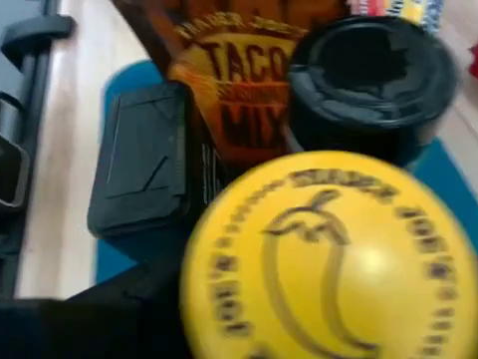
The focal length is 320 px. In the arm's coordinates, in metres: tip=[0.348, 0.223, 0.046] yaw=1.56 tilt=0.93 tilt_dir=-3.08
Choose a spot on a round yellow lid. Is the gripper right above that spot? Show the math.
Round yellow lid: at (332, 270)
Spot straight below the gripper: (311, 235)
Offset right in the image ≈ 0.002 m
Offset up in the image ≈ -0.027 m
Image right, in the arm's axes = (cos(yaw), sin(yaw)) = (cos(1.56), sin(1.56)) = (0.011, 1.000)
Image up, in the arm's axes = (-sin(yaw), cos(yaw)) = (-1.000, 0.011)
Move = offset right × image right + offset up × image up = 0.002 × (0.011, 1.000) + (-0.027) × (-1.000, 0.011) = (0.027, 0.002) m
Goal = tip + move = (0.348, 0.223) + (0.027, 0.002) = (0.375, 0.225) m
Length of the move = √(0.027² + 0.002²) = 0.027 m
Lined up (within 0.02 m)? 0.027 ≥ 0.02, so no
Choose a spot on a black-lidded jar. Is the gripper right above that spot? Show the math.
Black-lidded jar: at (373, 79)
Spot straight below the gripper: (311, 235)
Offset right in the image ≈ 0.017 m
Offset up in the image ≈ 0.020 m
Image right, in the arm's axes = (cos(yaw), sin(yaw)) = (cos(1.56), sin(1.56)) = (0.011, 1.000)
Image up, in the arm's axes = (-sin(yaw), cos(yaw)) = (-1.000, 0.011)
Move = offset right × image right + offset up × image up = 0.017 × (0.011, 1.000) + 0.020 × (-1.000, 0.011) = (-0.020, 0.017) m
Goal = tip + move = (0.348, 0.223) + (-0.020, 0.017) = (0.328, 0.240) m
Length of the move = √((-0.020)² + 0.017²) = 0.026 m
Lined up (within 0.02 m)? 0.026 ≥ 0.02, so no
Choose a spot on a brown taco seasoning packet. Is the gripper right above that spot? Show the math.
Brown taco seasoning packet: at (218, 43)
Spot straight below the gripper: (311, 235)
Offset right in the image ≈ -0.029 m
Offset up in the image ≈ 0.057 m
Image right, in the arm's axes = (cos(yaw), sin(yaw)) = (cos(1.56), sin(1.56)) = (0.011, 1.000)
Image up, in the arm's axes = (-sin(yaw), cos(yaw)) = (-1.000, 0.011)
Move = offset right × image right + offset up × image up = -0.029 × (0.011, 1.000) + 0.057 × (-1.000, 0.011) = (-0.057, -0.028) m
Goal = tip + move = (0.348, 0.223) + (-0.057, -0.028) = (0.291, 0.195) m
Length of the move = √((-0.057)² + (-0.028)²) = 0.064 m
Lined up (within 0.02 m)? 0.064 ≥ 0.02, so no
